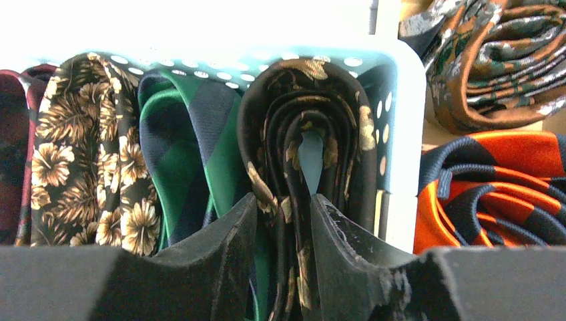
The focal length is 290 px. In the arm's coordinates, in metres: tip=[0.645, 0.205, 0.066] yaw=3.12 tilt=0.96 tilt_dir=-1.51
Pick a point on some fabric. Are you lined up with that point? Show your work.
Fabric: at (492, 186)
Spot straight below the gripper: (284, 199)
Gap right in the image ≈ 0.094 m
Gap up in the image ≈ 0.006 m
Image right, in the arm's axes = (cos(yaw), sin(yaw)) = (cos(3.12), sin(3.12)) = (-1.000, 0.022)
Image up, in the arm's axes = (-sin(yaw), cos(yaw)) = (-0.022, -1.000)
Move = gap right * image right + gap up * image up = 0.094 * (-1.000, 0.022) + 0.006 * (-0.022, -1.000) = (-0.094, -0.004) m
Goal = tip + move = (0.645, 0.205) + (-0.094, -0.004) = (0.551, 0.201) m
Distance to move = sqrt((-0.094)^2 + (-0.004)^2) = 0.094 m
Lined up (within 0.02 m)? 0.094 >= 0.02, so no
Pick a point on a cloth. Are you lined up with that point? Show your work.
Cloth: at (93, 190)
Spot straight below the gripper: (284, 199)
Gap right in the image ≈ -0.121 m
Gap up in the image ≈ 0.004 m
Image right, in the arm's axes = (cos(yaw), sin(yaw)) = (cos(3.12), sin(3.12)) = (-1.000, 0.022)
Image up, in the arm's axes = (-sin(yaw), cos(yaw)) = (-0.022, -1.000)
Move = gap right * image right + gap up * image up = -0.121 * (-1.000, 0.022) + 0.004 * (-0.022, -1.000) = (0.121, -0.007) m
Goal = tip + move = (0.645, 0.205) + (0.121, -0.007) = (0.766, 0.198) m
Distance to move = sqrt(0.121^2 + (-0.007)^2) = 0.121 m
Lined up (within 0.02 m)? 0.121 >= 0.02, so no
